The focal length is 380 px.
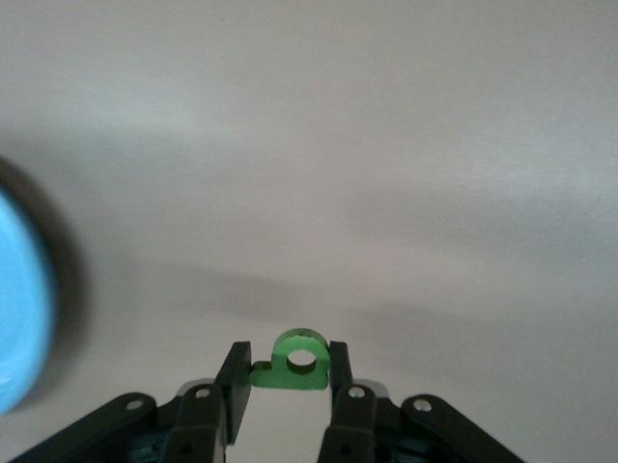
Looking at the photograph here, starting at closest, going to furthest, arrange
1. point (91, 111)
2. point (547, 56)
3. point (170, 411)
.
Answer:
point (170, 411)
point (547, 56)
point (91, 111)

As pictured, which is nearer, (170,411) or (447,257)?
(170,411)

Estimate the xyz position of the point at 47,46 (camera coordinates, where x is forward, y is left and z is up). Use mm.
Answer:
(223, 159, 114)

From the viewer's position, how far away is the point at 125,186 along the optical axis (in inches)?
9.14

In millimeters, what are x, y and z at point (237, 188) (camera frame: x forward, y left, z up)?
(226, 45, 28)

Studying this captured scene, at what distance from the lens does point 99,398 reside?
258 millimetres

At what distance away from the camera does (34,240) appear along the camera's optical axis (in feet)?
0.74

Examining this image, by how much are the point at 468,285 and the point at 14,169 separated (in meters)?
0.29

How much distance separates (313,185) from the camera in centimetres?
22.1

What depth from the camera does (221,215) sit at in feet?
0.75

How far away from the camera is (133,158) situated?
22.9 cm

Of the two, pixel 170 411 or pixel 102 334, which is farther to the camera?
pixel 102 334

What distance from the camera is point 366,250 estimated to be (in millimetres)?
224

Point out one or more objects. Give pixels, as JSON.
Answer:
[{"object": "green letter", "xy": [296, 364]}]

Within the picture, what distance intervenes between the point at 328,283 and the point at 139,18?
0.19 m

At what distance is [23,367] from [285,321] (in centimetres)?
16.4

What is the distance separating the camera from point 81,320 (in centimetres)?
24.9

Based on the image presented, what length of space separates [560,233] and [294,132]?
16.3 cm
